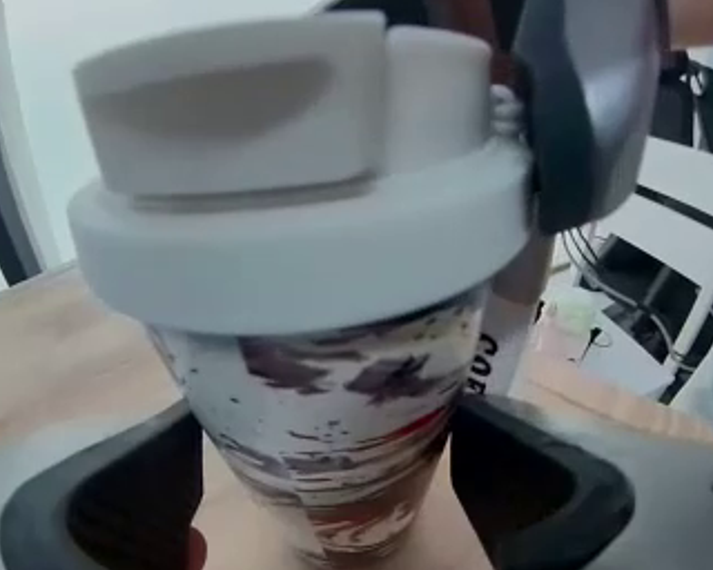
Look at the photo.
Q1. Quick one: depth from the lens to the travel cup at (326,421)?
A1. 70 millimeters.

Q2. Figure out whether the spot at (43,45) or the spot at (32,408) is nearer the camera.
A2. The spot at (32,408).

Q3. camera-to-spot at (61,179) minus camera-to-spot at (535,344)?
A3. 95 millimeters.

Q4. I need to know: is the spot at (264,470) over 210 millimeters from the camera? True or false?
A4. False.

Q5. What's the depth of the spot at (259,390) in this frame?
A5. 65 millimeters.

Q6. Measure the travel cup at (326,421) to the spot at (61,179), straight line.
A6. 1017 millimeters.

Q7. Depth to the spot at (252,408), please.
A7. 68 millimeters.

